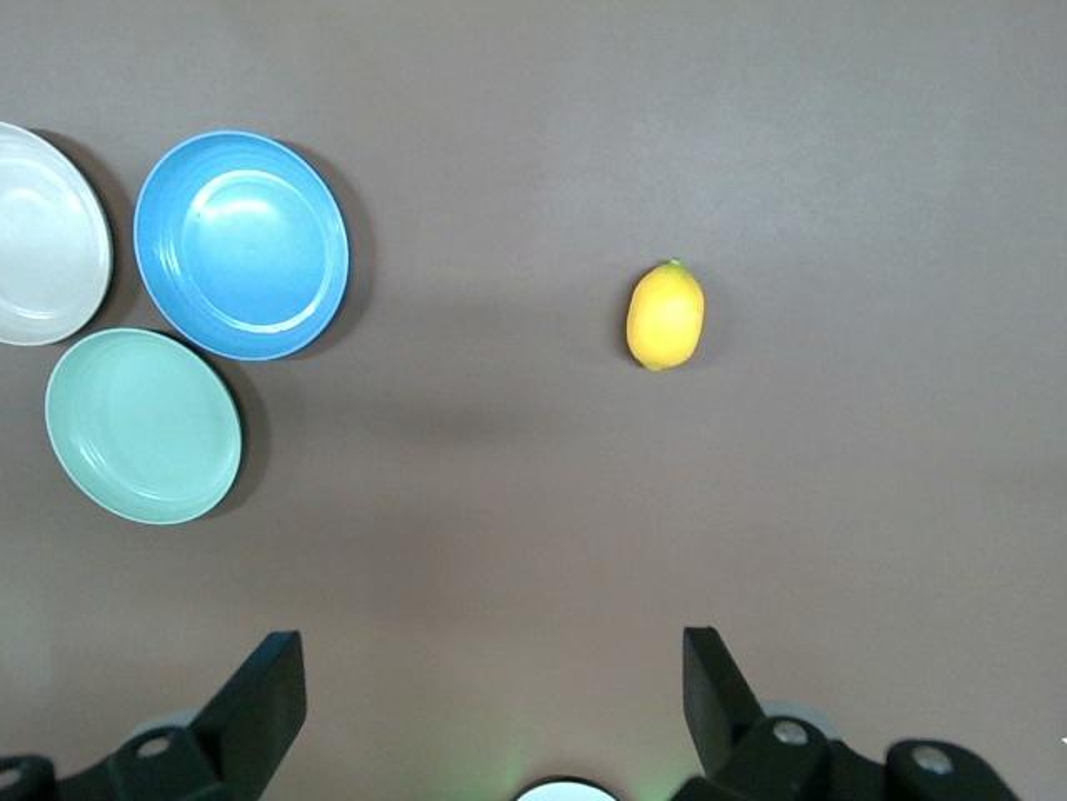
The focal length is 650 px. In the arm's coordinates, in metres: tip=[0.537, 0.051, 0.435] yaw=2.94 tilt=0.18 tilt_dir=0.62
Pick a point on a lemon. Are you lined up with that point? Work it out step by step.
Lemon: pixel (664, 321)
Spot straight below the gripper: (579, 351)
Error right in the picture ~ 0.070 m
Error up in the picture ~ 0.035 m
Picture right, in the arm's axes = (cos(yaw), sin(yaw)) = (cos(2.94), sin(2.94)) = (-0.980, 0.200)
Picture up, in the arm's axes = (-sin(yaw), cos(yaw)) = (-0.200, -0.980)
Move = error right * picture right + error up * picture up = 0.070 * (-0.980, 0.200) + 0.035 * (-0.200, -0.980) = (-0.076, -0.020) m
Target = tip + move = (0.537, 0.051) + (-0.076, -0.020) = (0.461, 0.031) m
Distance to move = sqrt((-0.076)**2 + (-0.020)**2) = 0.079 m
Lined up (within 0.02 m)? 0.079 >= 0.02, so no
